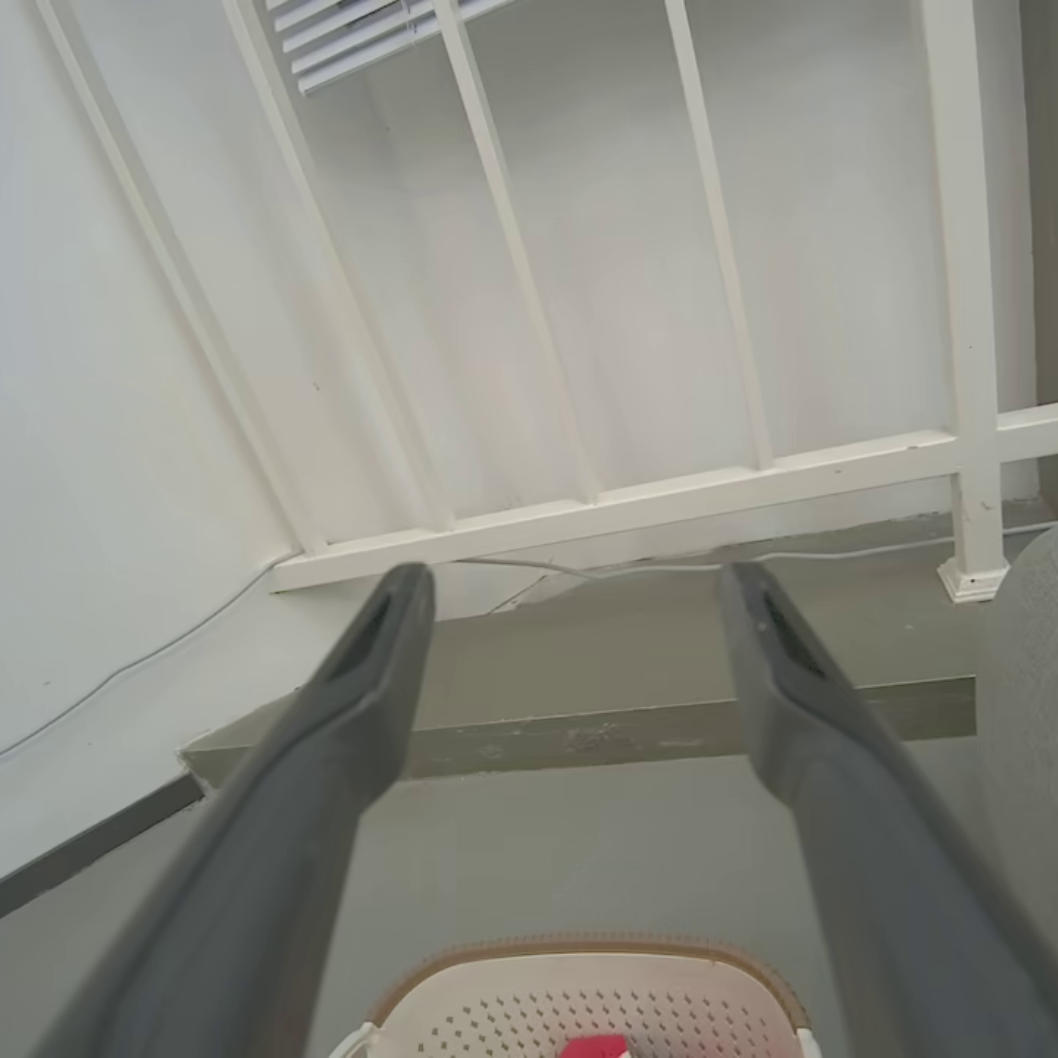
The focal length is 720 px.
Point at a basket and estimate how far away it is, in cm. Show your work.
Location: (509, 997)
Opposite edges: (385, 997), (794, 997)
Span in pixels = 794 - 385 = 409 px
Real span ~ 26.1 cm
Depth = focal length * real span / span in pixels = 720 * 26.1 / 409 = 45.9 cm
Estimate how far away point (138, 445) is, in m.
0.85
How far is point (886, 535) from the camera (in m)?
0.91
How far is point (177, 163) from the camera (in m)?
0.81
